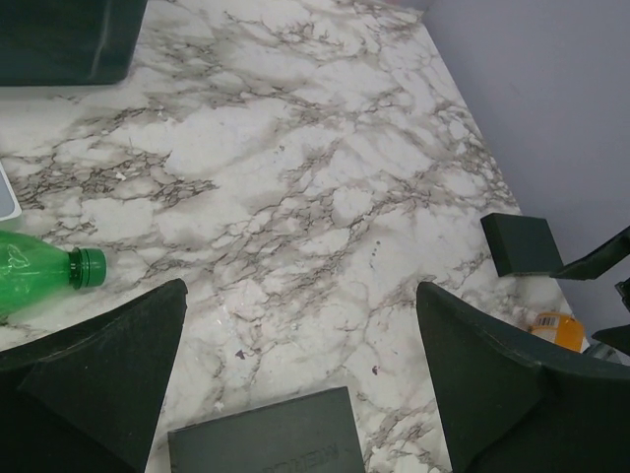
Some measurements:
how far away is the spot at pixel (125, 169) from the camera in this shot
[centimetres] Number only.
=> 35.6
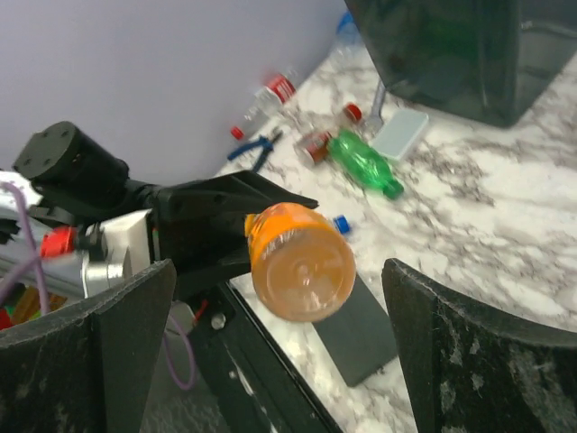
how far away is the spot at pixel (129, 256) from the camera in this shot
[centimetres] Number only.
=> 24.5
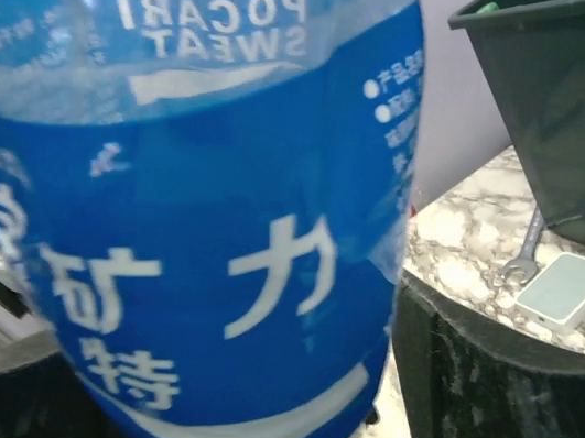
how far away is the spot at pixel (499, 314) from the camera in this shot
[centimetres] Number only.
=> 56.0
